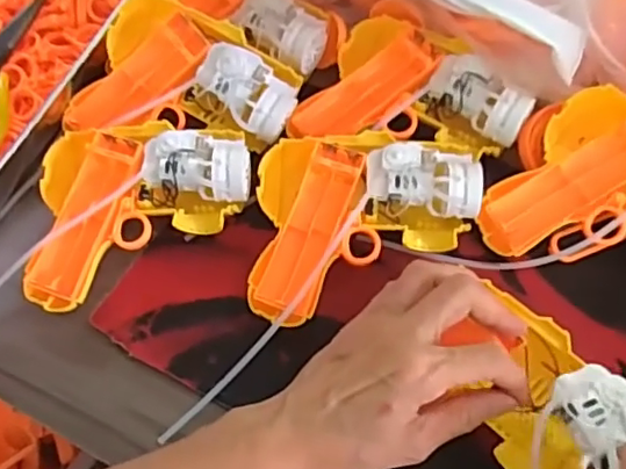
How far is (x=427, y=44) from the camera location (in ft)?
1.502

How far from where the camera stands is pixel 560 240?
16.43 inches

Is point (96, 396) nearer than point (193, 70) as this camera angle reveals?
Yes

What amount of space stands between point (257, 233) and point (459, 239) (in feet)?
0.421

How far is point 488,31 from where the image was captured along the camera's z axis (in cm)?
45.3

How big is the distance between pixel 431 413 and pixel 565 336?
94mm

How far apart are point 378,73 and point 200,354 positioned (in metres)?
0.224

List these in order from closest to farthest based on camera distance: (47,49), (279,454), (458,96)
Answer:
(279,454) < (458,96) < (47,49)

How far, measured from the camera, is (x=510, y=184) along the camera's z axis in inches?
16.25

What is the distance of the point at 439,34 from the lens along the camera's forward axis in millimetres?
459

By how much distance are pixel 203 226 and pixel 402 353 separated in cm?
16.0

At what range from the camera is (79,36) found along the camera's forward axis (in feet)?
1.594

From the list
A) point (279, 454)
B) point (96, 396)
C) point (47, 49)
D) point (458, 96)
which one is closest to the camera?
point (279, 454)

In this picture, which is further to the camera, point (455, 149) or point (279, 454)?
point (455, 149)

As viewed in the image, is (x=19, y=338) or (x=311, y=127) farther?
(x=311, y=127)

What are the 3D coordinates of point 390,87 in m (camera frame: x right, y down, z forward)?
(0.053, -0.100, 0.453)

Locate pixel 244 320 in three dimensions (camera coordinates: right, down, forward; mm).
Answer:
(-42, 53, 404)

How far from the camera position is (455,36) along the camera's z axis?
17.90 inches

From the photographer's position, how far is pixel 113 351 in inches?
15.62

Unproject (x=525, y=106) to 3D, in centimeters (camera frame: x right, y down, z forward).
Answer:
(13.2, -8.0, 41.7)

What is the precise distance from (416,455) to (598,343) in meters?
0.145

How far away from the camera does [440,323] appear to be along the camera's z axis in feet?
1.077

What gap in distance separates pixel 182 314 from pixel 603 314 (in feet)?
0.864
